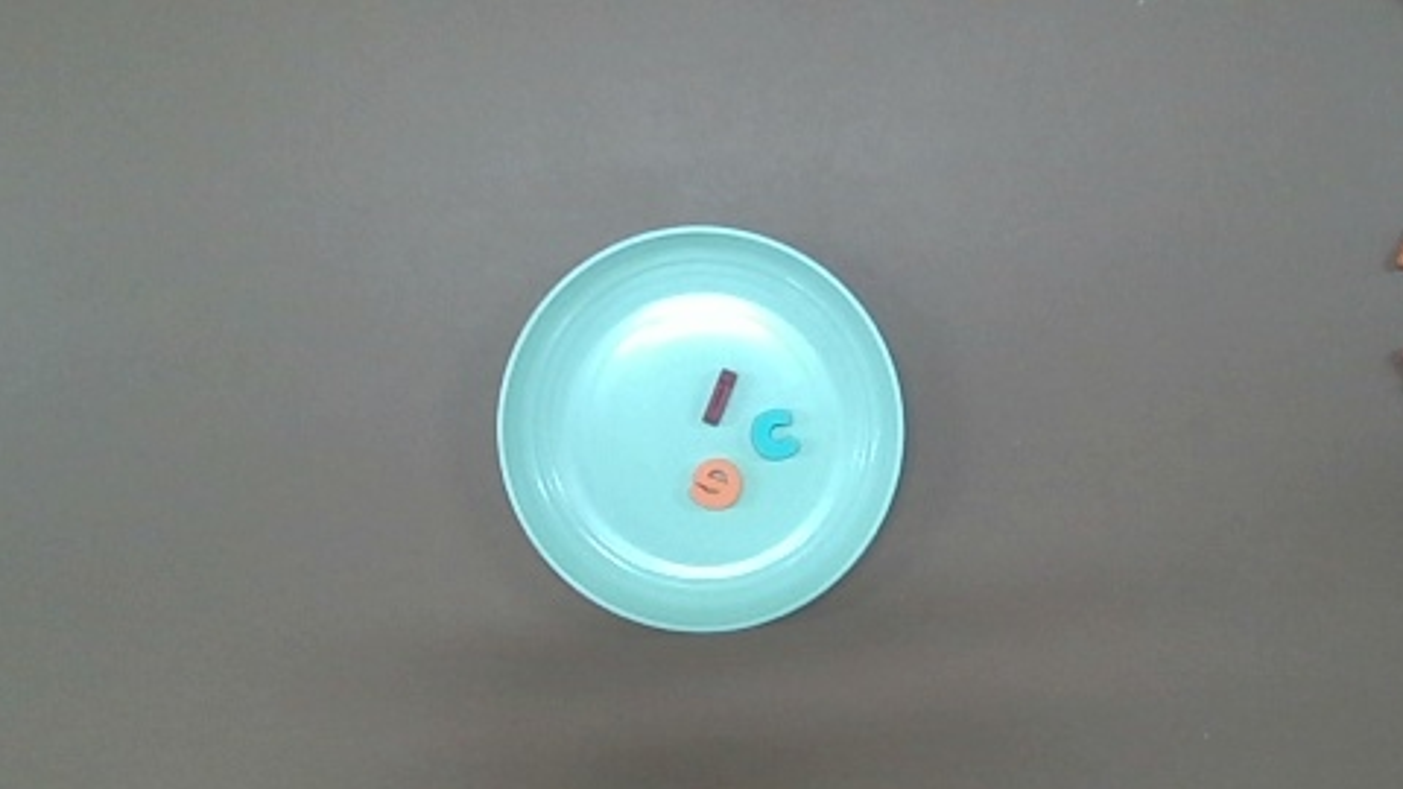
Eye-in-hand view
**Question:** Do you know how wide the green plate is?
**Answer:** 197 mm

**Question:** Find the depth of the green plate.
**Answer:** 573 mm

